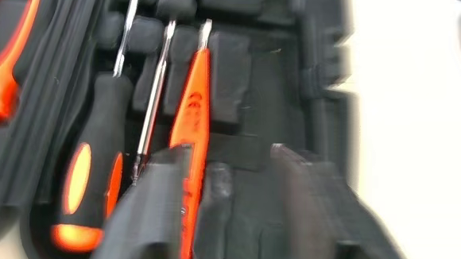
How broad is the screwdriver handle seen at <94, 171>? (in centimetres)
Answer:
2.3 cm
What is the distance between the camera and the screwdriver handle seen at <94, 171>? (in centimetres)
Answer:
14.1 cm
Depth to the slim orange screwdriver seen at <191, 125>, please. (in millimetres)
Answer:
154 mm
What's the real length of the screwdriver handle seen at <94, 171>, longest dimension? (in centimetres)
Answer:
8.4 cm
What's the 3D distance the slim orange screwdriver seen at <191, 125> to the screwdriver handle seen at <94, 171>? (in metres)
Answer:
0.049 m
